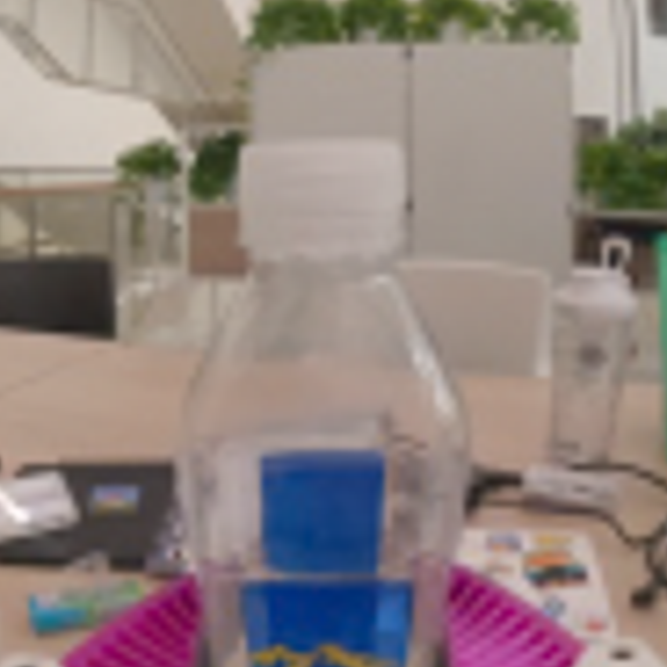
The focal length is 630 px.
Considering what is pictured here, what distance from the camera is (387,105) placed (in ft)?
9.287

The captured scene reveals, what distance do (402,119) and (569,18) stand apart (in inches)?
39.65

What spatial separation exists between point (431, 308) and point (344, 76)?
212.0 centimetres

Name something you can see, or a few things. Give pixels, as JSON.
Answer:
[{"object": "water bottle", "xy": [329, 525]}]

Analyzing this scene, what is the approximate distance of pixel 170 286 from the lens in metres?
3.679

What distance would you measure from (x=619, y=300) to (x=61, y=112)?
4955 millimetres

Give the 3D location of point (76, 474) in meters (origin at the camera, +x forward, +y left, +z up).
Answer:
(0.582, 0.254, -0.141)

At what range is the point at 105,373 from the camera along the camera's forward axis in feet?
3.180

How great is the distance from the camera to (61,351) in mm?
1091

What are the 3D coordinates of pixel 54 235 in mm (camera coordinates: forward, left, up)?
(4592, 2187, 758)

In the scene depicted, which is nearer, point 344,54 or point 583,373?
point 583,373

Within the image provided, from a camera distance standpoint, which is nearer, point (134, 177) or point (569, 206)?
point (569, 206)

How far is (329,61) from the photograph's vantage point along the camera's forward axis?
285.9cm

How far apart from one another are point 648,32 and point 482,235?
492.4cm

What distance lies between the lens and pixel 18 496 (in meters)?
0.489

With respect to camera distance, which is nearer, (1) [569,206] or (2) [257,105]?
(1) [569,206]

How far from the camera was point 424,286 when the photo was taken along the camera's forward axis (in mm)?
1096

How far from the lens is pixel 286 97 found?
9.660 feet
